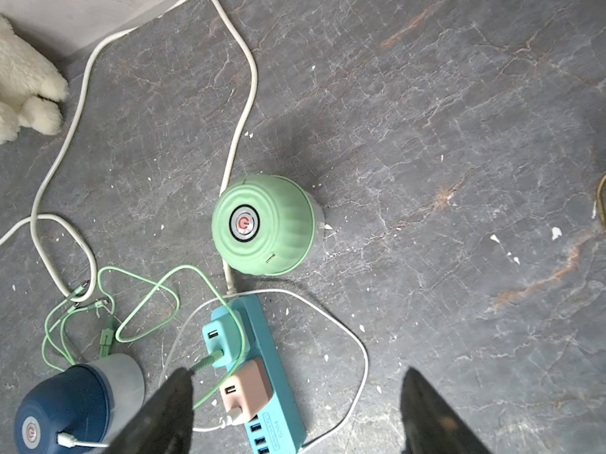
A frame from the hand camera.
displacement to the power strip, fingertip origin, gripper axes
My fingers reach the power strip once I move 2.8 centimetres left, 25.1 centimetres down and 13.1 centimetres forward.
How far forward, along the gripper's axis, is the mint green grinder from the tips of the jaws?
To be level with the mint green grinder, the gripper must still advance 16.1 centimetres.
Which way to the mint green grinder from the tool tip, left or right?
For alignment with the mint green grinder, the direction of travel is left.
